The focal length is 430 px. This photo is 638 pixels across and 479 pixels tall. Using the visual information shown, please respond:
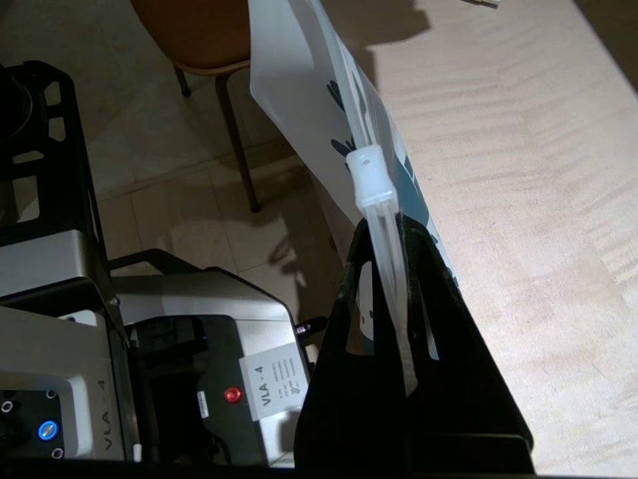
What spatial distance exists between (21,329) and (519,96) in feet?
1.246

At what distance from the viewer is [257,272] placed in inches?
40.69

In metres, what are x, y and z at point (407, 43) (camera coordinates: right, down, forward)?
(0.061, -0.135, 0.292)

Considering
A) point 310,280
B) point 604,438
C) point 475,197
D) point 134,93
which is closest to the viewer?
point 604,438

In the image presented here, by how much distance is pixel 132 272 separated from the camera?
2.848ft

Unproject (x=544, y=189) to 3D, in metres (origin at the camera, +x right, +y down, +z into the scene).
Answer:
(0.137, -0.031, 0.251)

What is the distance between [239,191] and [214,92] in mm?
321

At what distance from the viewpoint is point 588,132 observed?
0.262 metres

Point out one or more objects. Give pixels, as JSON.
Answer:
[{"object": "bag", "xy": [298, 87]}, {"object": "white slider", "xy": [371, 175]}]

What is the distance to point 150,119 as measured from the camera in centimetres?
121.1

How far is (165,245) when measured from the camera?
1081mm

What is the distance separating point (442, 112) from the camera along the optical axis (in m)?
0.273

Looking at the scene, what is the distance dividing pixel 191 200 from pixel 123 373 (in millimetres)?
716

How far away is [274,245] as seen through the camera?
104.9cm

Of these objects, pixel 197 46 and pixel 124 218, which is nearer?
pixel 197 46

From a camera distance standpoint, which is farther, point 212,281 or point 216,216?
point 216,216

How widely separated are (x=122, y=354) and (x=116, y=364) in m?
0.028

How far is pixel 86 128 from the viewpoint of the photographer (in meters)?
1.233
